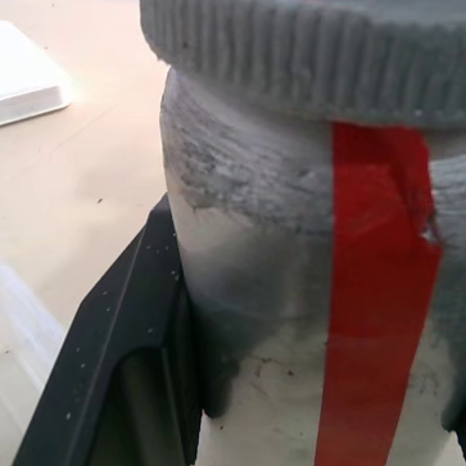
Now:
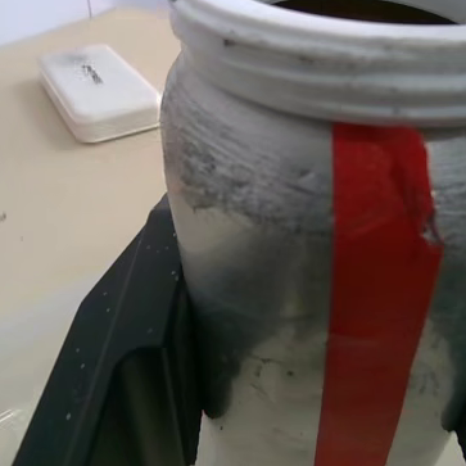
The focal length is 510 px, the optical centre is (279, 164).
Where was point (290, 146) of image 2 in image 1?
moved
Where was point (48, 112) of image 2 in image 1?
out of view
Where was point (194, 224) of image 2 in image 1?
on the gripper
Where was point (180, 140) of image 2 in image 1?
on the gripper
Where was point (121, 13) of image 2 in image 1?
out of view
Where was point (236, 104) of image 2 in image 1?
moved
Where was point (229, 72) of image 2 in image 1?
moved
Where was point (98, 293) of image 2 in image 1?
on the gripper
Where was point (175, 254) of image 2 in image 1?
on the gripper
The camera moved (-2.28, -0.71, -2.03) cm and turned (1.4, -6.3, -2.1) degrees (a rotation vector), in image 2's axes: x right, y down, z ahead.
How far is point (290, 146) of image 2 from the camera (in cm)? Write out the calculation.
Match in image 1: it moved, so can't triangulate
Estimated depth ≈ 5.4 cm
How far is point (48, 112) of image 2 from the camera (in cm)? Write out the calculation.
Match in image 1: out of view, so can't triangulate
Estimated depth ≈ 52.6 cm
